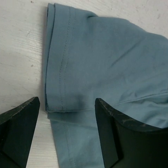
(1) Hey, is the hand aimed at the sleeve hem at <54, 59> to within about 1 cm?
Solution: no
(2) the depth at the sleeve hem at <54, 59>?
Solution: 16.6 cm
